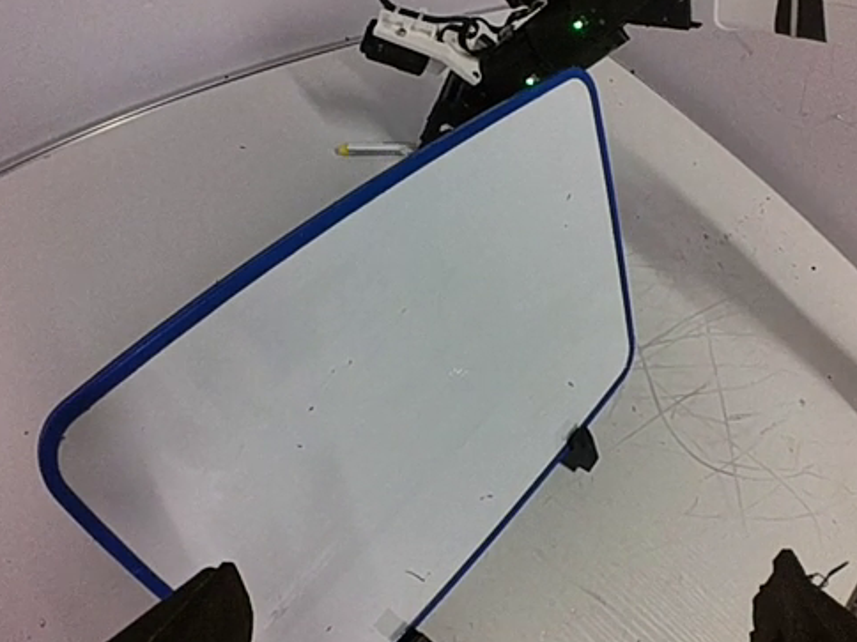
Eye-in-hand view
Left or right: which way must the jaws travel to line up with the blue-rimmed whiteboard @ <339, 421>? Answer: Left, I think.
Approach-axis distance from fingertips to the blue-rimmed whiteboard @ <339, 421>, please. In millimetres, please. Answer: 122 mm more.
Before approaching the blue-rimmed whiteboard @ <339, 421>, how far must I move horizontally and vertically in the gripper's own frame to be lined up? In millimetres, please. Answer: Shift 65 mm to the left and 53 mm down.
